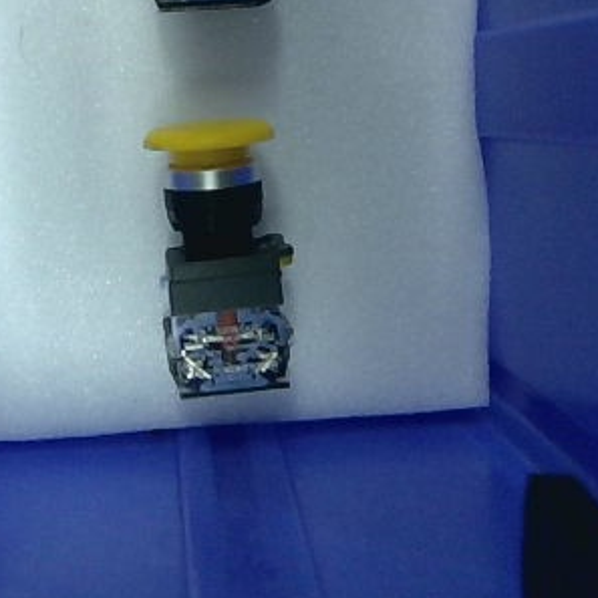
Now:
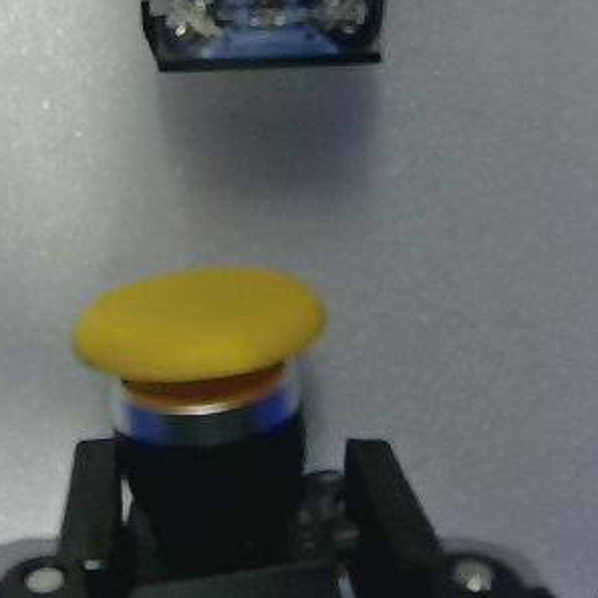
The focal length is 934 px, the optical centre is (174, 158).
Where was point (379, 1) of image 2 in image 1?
out of view
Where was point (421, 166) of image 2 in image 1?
[305, 68]
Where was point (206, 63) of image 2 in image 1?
[183, 4]
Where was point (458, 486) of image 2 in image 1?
[333, 251]
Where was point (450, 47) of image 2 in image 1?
[318, 2]
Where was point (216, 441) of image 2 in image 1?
[193, 192]
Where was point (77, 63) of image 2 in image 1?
[114, 15]
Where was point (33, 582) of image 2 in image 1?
on the gripper
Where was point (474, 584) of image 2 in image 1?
on the gripper
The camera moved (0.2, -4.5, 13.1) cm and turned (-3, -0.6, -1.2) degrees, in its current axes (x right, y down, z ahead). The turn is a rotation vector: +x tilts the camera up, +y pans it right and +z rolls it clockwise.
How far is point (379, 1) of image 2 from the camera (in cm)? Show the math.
Match in image 1: out of view, so can't triangulate
Estimated depth: about 13.4 cm
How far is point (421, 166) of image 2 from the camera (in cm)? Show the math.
Match in image 1: (305, 68)
Lens distortion: small
Without the rotation = (305, 68) rotated by (3, 0.6, 1.2) degrees = (318, 21)
Parallax in y = 21 - 166 = -145 px
Pixels from centre = 21 - 158 = -137 px
Depth = (focal length * move down - pixels from centre * move ahead) / parallax = (934 * (-4.5) - (-137) * 13.1) / (-145) = (-4203 - (-1794.7)) / (-145) = -2408.3 / (-145) = 16.6 cm
